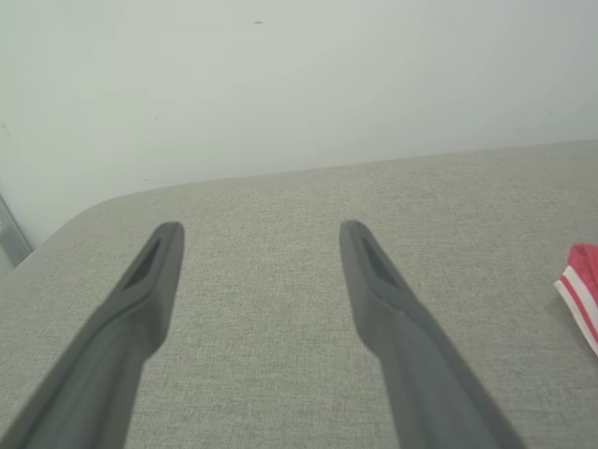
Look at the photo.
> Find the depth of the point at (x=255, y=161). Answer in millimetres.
about 690 millimetres
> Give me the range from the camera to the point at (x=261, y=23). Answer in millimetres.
about 564 millimetres
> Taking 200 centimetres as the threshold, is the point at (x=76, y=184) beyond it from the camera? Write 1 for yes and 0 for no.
0
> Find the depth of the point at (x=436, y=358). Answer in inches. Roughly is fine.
about 3 inches
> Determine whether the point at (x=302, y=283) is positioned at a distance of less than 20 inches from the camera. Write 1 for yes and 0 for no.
1
